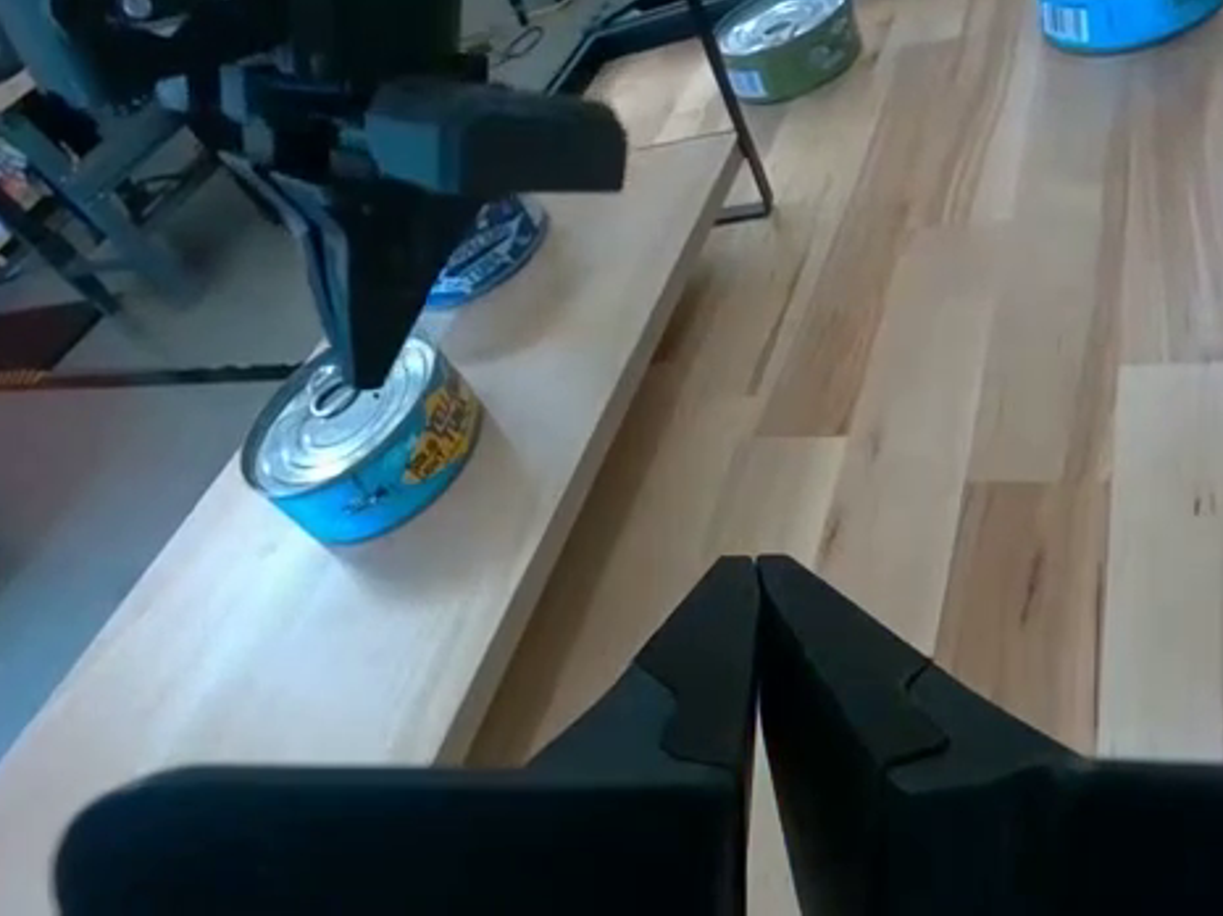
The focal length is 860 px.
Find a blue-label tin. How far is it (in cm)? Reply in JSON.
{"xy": [1095, 25], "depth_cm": 39.3}
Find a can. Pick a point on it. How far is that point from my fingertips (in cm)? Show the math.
Where the fingertips would meet: pixel (763, 599), depth: about 11.0 cm
Can: pixel (353, 456), depth: about 29.2 cm
Ahead = object depth - fingertip depth = 29.2 - 11.0 = 18.2 cm
Right of the fingertips: about -12.3 cm
Down from the fingertips: about -1.7 cm
Distance = sqrt(ahead^2 + right^2 + down^2) = sqrt(18.2^2 + (-12.3)^2 + (-1.7)^2) = 22.0 cm
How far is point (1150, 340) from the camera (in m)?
0.285
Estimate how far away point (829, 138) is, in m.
0.453
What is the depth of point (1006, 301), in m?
0.324
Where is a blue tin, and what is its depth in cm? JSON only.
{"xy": [495, 254], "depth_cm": 38.9}
